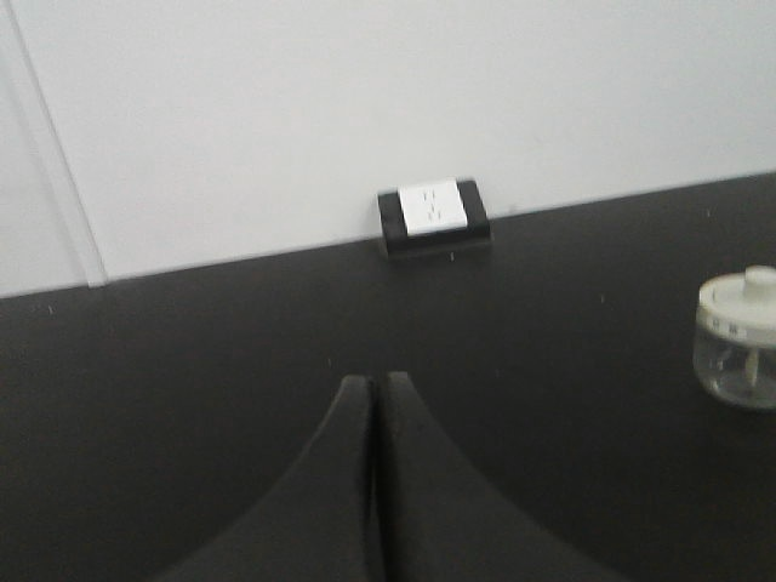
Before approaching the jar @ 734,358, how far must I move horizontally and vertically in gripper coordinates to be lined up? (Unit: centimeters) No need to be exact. right 26 cm / down 15 cm
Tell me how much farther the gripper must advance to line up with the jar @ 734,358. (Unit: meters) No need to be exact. around 0.27 m
